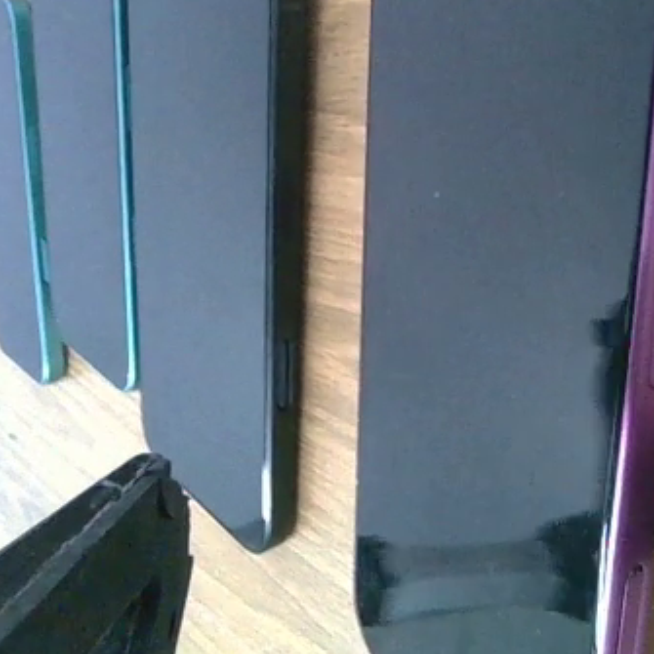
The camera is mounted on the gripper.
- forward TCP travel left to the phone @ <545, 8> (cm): 2.6
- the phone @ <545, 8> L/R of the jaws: right
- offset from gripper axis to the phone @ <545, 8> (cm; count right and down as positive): [1.5, -5.5]
